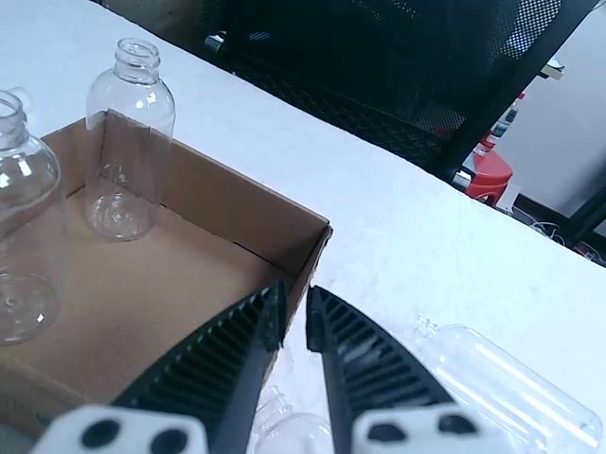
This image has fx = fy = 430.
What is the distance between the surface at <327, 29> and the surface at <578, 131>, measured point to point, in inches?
38.4 inches
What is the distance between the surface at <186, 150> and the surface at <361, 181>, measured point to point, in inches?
7.7 inches
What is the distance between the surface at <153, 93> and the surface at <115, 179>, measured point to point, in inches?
2.1 inches
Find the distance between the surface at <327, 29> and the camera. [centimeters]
53.9 centimeters
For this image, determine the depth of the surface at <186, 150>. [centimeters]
25.1 centimeters
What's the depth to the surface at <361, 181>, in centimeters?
40.2 centimeters
